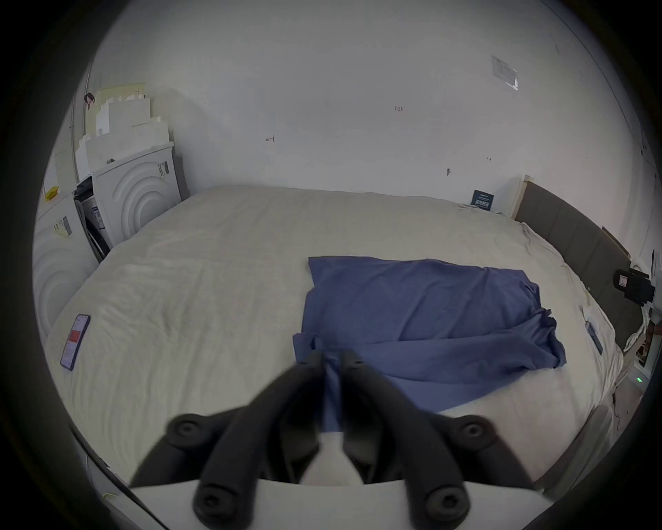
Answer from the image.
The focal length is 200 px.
Okay, pixel (383, 246) versus pixel (381, 203): which one's closer to the camera?
[a] pixel (381, 203)
[b] pixel (383, 246)
b

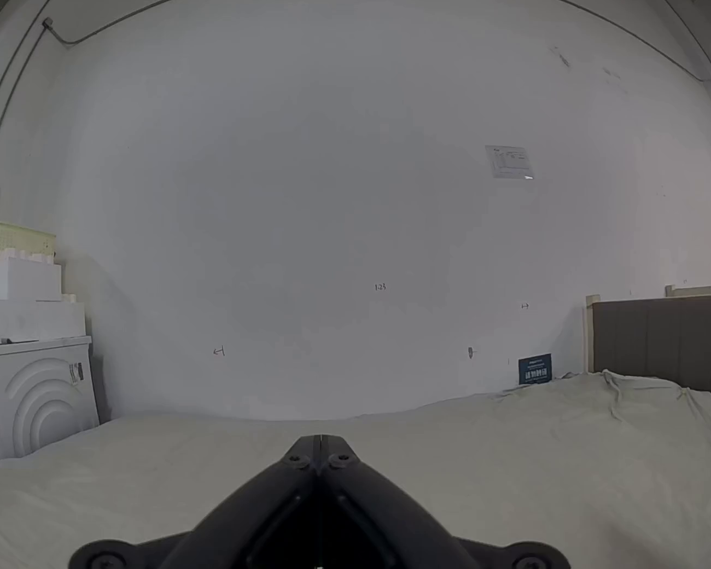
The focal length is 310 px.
Okay, pixel (395, 434) versus pixel (362, 68): which one's closer to the camera?
[a] pixel (395, 434)
[b] pixel (362, 68)
a

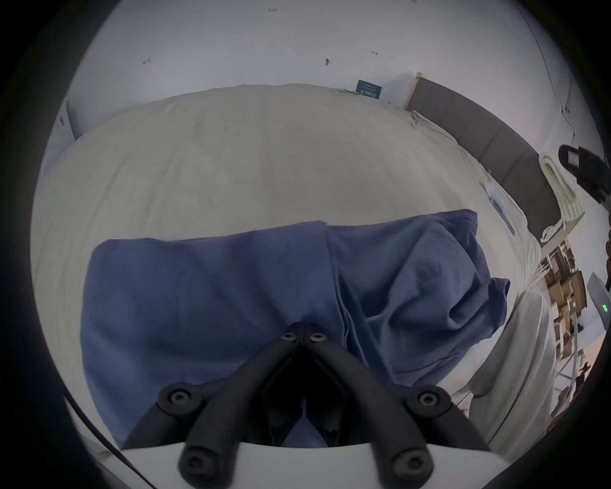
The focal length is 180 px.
Okay, pixel (411, 242) versus pixel (218, 319): which one's closer to the camera?
[a] pixel (411, 242)
[b] pixel (218, 319)
b

